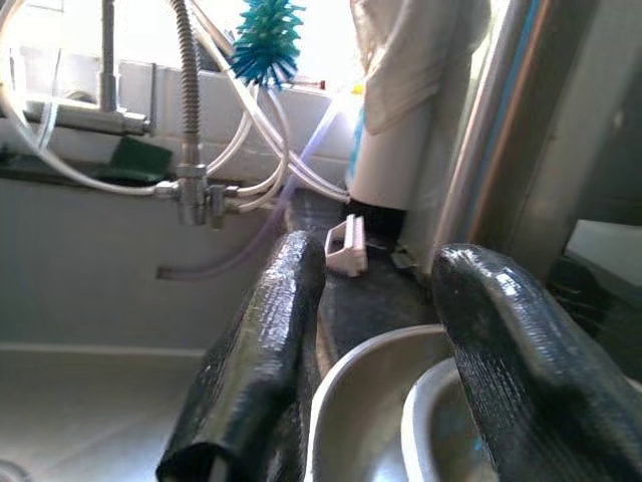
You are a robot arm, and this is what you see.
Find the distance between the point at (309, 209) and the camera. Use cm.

About 45.6cm.

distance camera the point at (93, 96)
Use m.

About 0.436m.

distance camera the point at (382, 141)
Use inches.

About 15.2in.

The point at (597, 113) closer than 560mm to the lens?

Yes.

